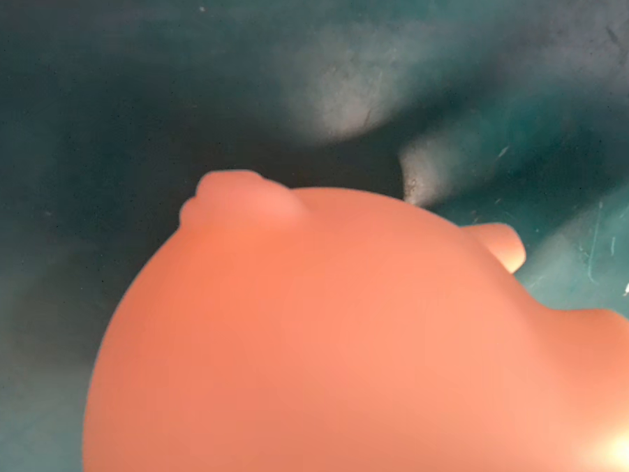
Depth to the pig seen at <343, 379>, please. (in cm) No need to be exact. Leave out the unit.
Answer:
8
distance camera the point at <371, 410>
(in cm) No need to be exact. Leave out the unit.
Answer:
8
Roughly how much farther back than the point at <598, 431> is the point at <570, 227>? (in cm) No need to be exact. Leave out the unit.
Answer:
10
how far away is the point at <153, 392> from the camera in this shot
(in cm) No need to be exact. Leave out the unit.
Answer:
8
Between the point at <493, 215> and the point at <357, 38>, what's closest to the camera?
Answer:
point at <357, 38>
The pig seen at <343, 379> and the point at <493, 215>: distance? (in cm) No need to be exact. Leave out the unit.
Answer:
11
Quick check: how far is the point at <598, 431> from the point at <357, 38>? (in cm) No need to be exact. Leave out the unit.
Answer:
10
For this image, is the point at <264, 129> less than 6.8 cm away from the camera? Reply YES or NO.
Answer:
NO.
